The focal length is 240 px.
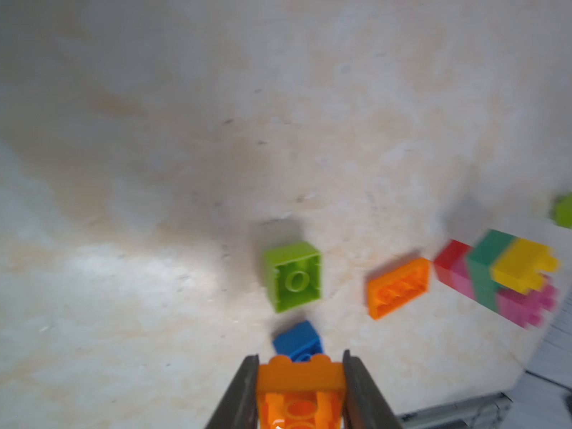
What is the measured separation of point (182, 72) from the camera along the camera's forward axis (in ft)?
0.361

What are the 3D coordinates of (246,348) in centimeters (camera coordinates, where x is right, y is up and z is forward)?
(-2.7, -8.7, 16.4)

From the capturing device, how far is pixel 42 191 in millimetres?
102

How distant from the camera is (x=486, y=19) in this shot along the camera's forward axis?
0.170 m

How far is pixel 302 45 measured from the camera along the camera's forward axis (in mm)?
127

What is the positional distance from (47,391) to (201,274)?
0.295 feet

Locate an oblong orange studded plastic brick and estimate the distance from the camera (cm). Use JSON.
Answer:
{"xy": [300, 379], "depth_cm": 7.6}

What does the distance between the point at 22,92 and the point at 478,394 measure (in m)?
0.619

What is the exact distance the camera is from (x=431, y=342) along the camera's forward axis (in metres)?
0.268

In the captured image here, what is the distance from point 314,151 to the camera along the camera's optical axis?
0.476 ft

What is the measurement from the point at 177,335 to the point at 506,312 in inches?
9.35

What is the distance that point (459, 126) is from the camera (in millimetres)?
189

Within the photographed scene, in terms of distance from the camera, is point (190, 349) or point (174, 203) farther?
point (190, 349)

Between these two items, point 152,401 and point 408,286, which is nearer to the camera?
point 152,401

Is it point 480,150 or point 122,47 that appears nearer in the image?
point 122,47

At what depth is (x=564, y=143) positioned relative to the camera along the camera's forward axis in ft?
0.864

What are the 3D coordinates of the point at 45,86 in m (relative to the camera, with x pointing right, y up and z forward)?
(-0.088, 0.044, 0.095)

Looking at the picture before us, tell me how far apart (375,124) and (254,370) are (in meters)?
0.147
